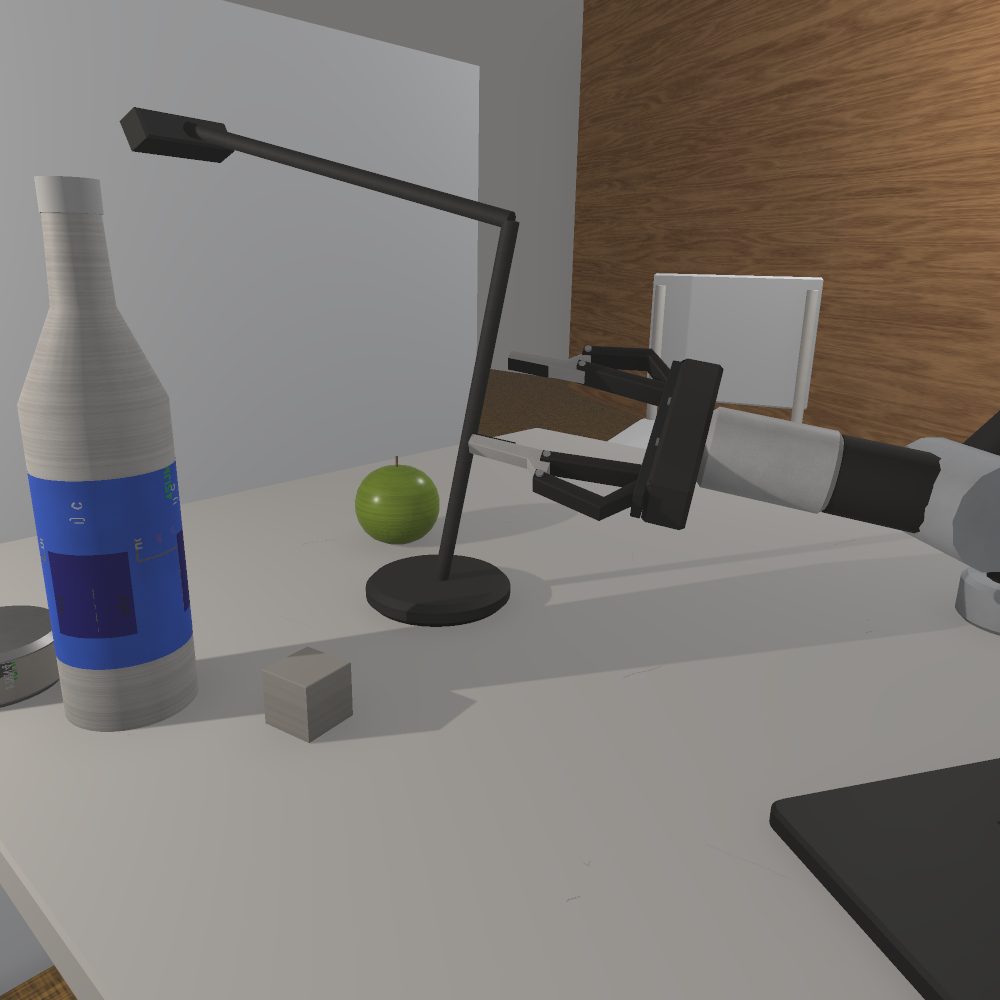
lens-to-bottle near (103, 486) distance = 0.429 m
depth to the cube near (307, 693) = 0.451 m
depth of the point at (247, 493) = 0.931 m
